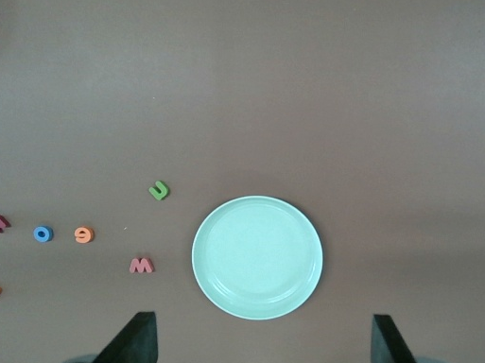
the blue plate broader than 40 cm
no
Can you tell how far the blue plate is from the camera? Reply in plain English.
Roughly 57.1 cm from the viewpoint.
